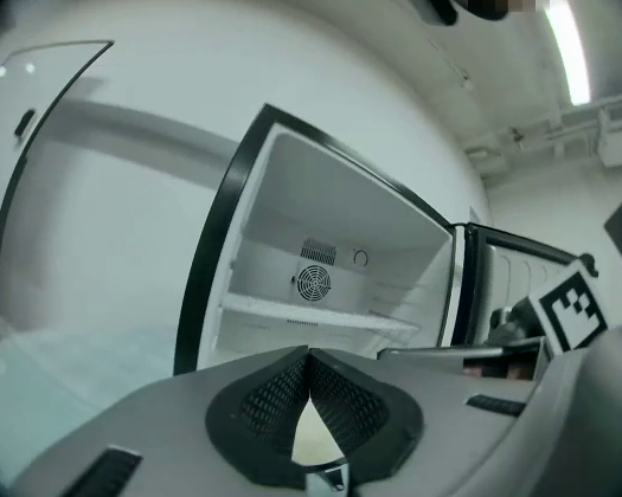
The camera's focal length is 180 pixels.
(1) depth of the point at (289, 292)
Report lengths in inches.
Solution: about 14.5 inches
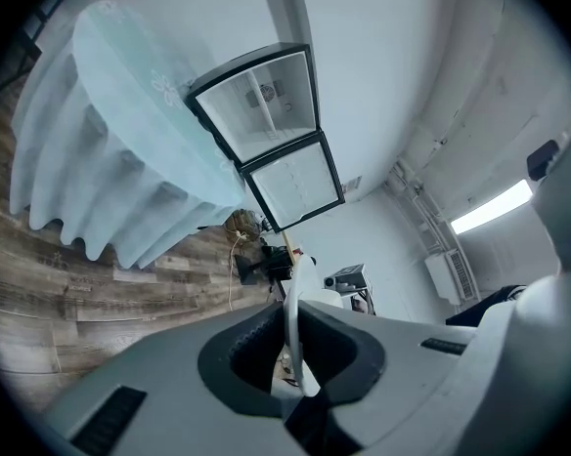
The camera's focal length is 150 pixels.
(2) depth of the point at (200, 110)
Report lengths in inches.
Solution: about 15.9 inches
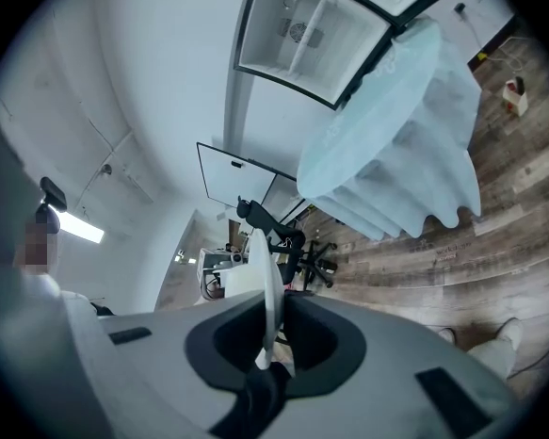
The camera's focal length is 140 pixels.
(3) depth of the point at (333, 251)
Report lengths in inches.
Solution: about 53.2 inches
